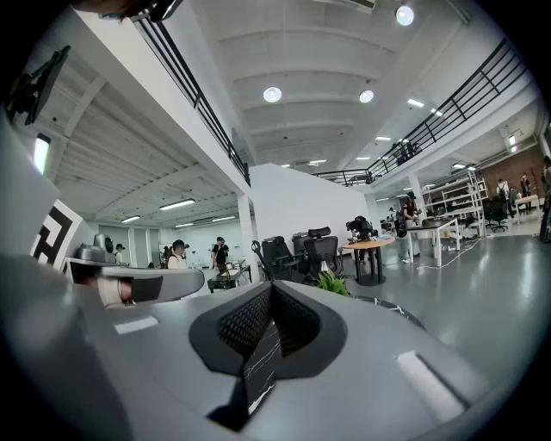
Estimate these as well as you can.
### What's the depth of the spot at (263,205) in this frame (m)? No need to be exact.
About 4.1 m.

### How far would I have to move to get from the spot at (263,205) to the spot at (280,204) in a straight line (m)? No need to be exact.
About 0.5 m.

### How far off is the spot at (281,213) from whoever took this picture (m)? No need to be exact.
About 4.0 m.

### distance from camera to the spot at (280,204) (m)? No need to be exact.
About 4.1 m.

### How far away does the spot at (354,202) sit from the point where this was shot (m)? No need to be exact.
About 4.1 m.

